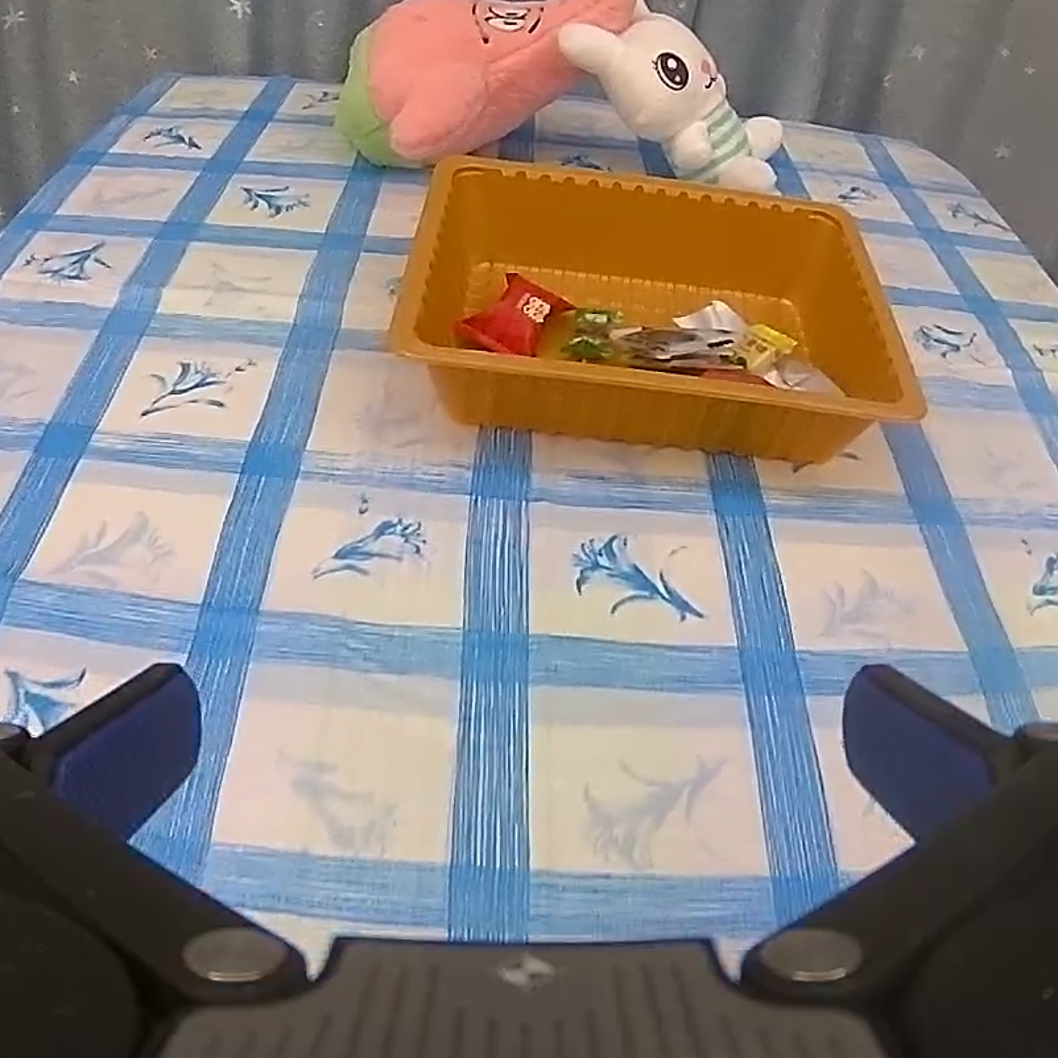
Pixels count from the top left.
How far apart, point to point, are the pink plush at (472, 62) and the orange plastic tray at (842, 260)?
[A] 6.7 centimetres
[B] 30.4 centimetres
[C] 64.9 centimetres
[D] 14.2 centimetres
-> B
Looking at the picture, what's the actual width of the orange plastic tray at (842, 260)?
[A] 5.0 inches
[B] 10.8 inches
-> B
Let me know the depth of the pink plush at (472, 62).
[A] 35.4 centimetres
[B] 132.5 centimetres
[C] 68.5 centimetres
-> C
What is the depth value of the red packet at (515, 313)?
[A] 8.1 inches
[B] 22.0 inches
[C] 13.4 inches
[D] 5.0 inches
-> B
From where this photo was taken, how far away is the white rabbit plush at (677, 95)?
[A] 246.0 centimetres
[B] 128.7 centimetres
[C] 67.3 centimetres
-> C
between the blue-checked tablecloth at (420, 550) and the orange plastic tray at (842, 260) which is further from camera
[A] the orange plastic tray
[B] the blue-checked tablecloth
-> A
